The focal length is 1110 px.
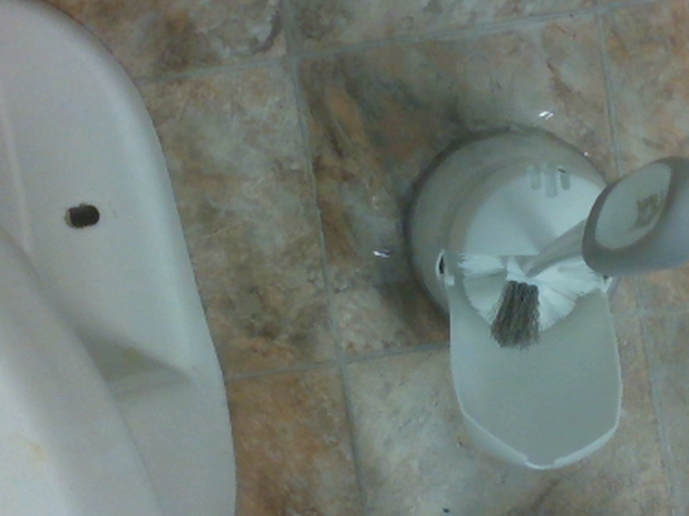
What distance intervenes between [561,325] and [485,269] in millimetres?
53

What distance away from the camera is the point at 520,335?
590 mm

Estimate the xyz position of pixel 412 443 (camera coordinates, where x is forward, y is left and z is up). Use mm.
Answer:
(755, -46, -126)

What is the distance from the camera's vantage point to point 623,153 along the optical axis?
0.723 metres

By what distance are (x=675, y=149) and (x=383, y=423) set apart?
26.7 cm

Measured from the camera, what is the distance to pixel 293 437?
0.760 meters

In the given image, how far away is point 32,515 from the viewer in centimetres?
37.6

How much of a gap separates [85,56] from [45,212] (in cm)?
10.4

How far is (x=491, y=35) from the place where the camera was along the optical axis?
724 mm

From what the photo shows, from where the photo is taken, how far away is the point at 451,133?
728 mm

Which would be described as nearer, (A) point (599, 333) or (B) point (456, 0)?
(A) point (599, 333)

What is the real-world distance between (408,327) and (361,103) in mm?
153

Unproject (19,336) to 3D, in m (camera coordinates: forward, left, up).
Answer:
(0.382, 0.108, -0.026)

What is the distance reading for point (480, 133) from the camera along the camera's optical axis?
0.730 metres

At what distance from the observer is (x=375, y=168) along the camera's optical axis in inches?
29.03
